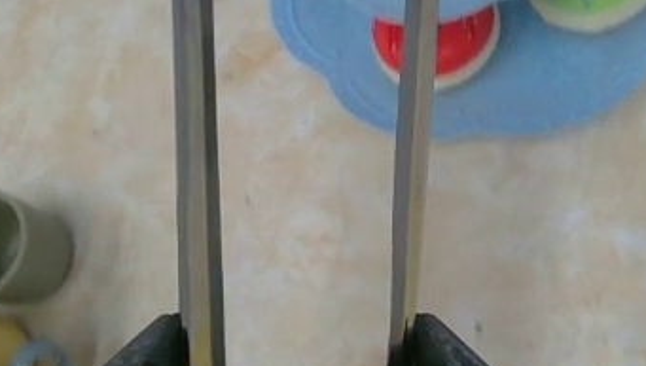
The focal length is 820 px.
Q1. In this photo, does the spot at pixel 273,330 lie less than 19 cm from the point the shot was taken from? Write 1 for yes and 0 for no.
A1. 0

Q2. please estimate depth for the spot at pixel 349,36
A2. The depth is 48.0 cm.

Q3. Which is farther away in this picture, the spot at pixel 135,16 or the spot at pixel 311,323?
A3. The spot at pixel 135,16 is farther.

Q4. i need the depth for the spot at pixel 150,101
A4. About 53.5 cm.

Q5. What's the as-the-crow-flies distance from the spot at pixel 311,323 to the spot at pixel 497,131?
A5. 14.2 cm

